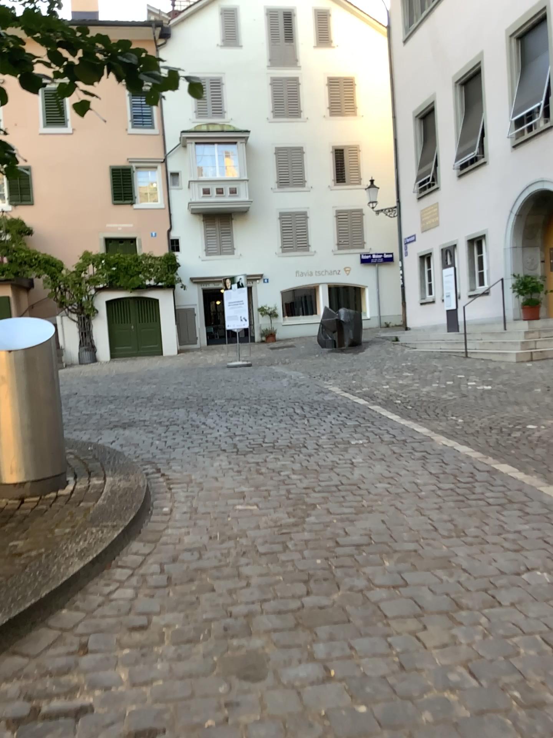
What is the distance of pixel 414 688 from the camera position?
2061 mm

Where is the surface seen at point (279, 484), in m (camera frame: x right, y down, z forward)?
(0.03, 0.89, 4.39)

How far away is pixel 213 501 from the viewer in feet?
13.2

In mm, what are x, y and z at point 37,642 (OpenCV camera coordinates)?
(-907, 1074, 2324)

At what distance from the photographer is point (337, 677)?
6.95 ft

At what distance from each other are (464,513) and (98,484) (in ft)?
7.93

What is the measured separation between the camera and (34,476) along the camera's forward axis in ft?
13.1

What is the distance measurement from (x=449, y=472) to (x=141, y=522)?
2.41 metres

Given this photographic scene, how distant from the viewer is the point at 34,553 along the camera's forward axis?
3.02 m

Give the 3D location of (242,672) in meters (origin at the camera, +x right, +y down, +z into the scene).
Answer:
(-0.12, 1.10, 2.15)

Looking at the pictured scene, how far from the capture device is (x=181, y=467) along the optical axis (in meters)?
4.80

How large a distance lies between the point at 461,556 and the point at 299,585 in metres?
0.91

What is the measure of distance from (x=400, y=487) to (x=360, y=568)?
139cm

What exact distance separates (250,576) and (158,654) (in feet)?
2.38

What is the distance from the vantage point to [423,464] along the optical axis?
4.94 metres

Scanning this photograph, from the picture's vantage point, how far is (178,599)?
8.85ft

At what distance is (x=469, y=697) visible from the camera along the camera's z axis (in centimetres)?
201
